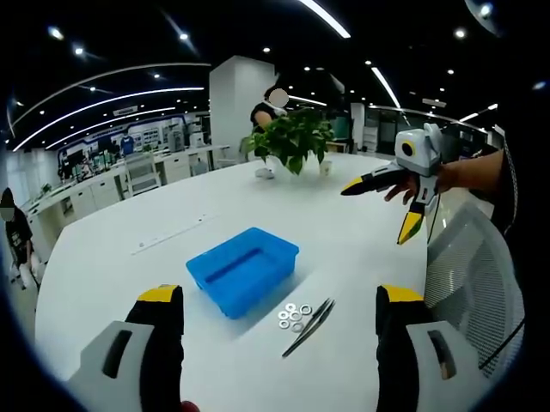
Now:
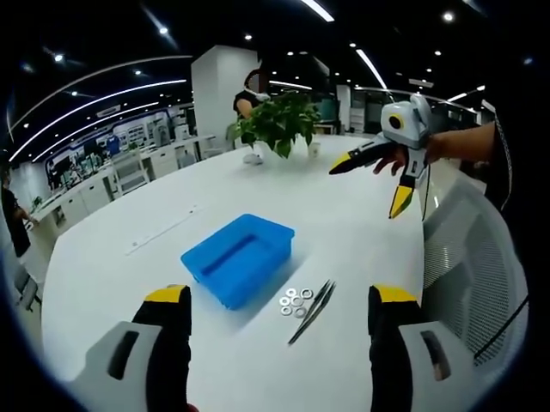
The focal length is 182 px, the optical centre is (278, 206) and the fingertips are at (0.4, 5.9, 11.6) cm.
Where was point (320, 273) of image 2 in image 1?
[321, 291]
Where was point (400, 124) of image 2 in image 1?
[412, 151]
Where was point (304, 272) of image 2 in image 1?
[305, 289]
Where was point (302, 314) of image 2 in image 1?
[299, 329]
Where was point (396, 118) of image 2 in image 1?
[409, 146]
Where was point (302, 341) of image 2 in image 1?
[297, 354]
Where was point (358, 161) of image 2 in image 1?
[370, 185]
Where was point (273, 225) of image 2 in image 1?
[279, 240]
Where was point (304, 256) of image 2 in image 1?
[307, 273]
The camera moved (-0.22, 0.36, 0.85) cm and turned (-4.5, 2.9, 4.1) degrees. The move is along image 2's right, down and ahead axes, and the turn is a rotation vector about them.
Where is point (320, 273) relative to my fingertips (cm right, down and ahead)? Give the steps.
Match in image 1: (321, 291)
Lens distortion: small
With the camera's turn undone = (321, 291) rotated by (4.5, -2.9, -4.1) degrees = (315, 271)
Disparity in x = 315 - 320 = -5 px, too small to triangulate
Depth ≈ 28.5 cm
Right of the camera ≈ 7.1 cm
Down from the camera ≈ 11.3 cm
Offset = (right, down, depth) - fingertips = (7.1, 11.3, 28.5) - (0.4, 5.9, 11.6) = (6.7, 5.4, 16.9) cm
Would closing now pinch that exact spot? no
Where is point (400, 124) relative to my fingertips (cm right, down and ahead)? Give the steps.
Match in image 1: (412, 151)
Lens distortion: too large to triangulate
Depth ≈ 20.5 cm
Right of the camera ≈ 18.0 cm
Down from the camera ≈ -12.3 cm
Offset = (right, down, depth) - fingertips = (18.0, -12.3, 20.5) - (0.4, 5.9, 11.6) = (17.6, -18.2, 8.9) cm
Would closing now pinch that exact spot? no
